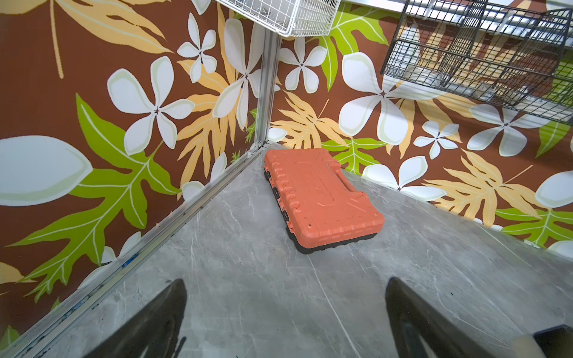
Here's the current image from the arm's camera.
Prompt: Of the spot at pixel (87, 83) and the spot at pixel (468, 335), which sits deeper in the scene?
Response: spot at pixel (468, 335)

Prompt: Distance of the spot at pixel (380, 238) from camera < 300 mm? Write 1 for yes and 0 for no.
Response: 0

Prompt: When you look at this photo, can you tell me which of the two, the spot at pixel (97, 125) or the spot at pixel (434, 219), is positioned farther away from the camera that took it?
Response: spot at pixel (434, 219)

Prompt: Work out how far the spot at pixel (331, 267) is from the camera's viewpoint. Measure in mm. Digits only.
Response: 368

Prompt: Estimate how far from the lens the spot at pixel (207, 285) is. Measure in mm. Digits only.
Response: 308

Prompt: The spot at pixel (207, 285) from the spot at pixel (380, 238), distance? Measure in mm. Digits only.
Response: 354

